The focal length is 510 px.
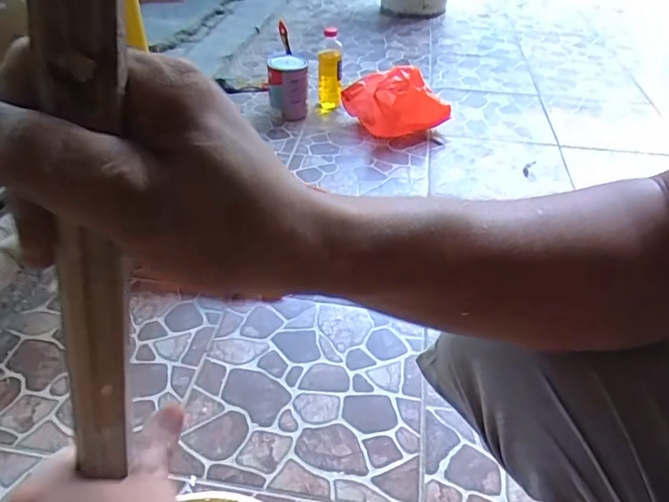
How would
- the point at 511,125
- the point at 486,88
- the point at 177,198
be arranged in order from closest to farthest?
the point at 177,198, the point at 511,125, the point at 486,88

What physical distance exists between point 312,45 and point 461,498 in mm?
1510

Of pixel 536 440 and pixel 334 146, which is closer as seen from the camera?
pixel 536 440

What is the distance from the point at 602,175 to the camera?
115.1cm

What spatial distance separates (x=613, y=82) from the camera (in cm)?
154.6

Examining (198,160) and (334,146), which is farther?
(334,146)

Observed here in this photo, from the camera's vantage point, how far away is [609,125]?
1.306m

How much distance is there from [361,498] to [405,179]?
666mm

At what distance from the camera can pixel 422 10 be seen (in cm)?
209.1

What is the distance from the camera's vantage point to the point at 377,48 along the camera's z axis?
1739mm

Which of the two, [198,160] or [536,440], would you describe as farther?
[536,440]

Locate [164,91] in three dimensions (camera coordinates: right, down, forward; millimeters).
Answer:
(-51, -48, 154)

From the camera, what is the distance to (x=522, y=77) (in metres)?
1.550

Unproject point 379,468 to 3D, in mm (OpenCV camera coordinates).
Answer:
(51, 246, 581)

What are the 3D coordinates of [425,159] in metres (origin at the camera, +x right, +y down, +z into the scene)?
(0.201, -0.204, 1.139)

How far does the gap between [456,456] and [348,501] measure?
0.137 metres

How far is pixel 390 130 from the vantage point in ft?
3.848

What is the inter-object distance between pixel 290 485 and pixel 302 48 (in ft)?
4.597

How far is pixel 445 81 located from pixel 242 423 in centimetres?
121.7

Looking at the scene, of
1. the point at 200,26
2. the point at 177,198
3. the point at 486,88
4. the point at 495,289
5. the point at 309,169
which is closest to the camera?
the point at 177,198

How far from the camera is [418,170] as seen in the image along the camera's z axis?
1099mm

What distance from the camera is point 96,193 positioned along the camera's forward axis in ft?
0.469

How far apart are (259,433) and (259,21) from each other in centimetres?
155.9
